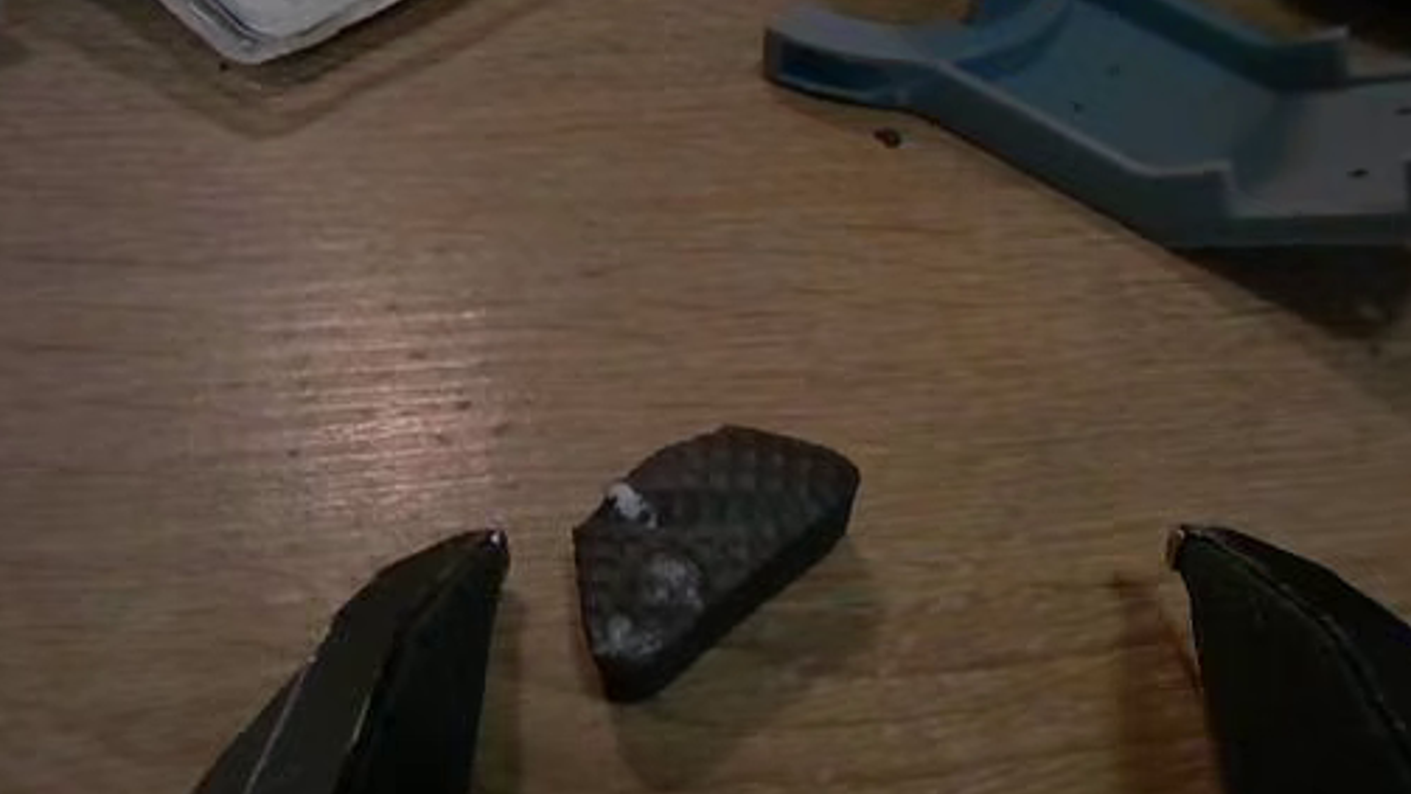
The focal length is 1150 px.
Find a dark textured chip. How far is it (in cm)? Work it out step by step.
Pixel: (708, 548)
Endpoints: (582, 631), (811, 444)
Apparent size = √((811 − 582)² + (631 − 444)²) = 296 px
Real size ≈ 2.8 cm
Depth = focal length × real size ÷ apparent size = 1150 × 2.8 ÷ 296 = 10.9 cm
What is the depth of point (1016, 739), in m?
0.106
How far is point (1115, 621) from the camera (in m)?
0.114
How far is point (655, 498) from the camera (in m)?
0.105
